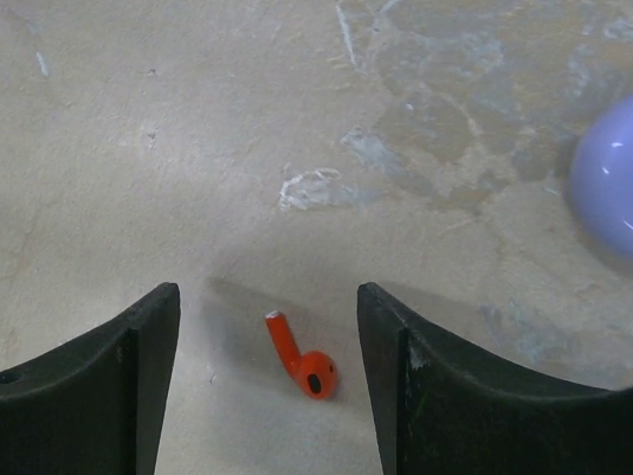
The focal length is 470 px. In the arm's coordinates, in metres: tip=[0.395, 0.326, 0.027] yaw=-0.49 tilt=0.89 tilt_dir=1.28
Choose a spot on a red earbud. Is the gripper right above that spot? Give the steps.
Red earbud: pixel (312, 370)
Where the gripper would land: (276, 288)
Offset right in the picture ≈ 0.015 m
Offset up in the picture ≈ -0.024 m
Picture right, in the arm's axes = (cos(yaw), sin(yaw)) = (cos(-0.49), sin(-0.49)) = (0.882, -0.471)
Picture up, in the arm's axes = (-sin(yaw), cos(yaw)) = (0.471, 0.882)
Move = offset right · picture right + offset up · picture up = 0.015 · (0.882, -0.471) + (-0.024) · (0.471, 0.882) = (0.002, -0.028) m
Goal = tip + move = (0.395, 0.326) + (0.002, -0.028) = (0.397, 0.298) m
Length of the move = √(0.002² + (-0.028)²) = 0.028 m
Lined up (within 0.02 m)? 0.028 ≥ 0.02, so no
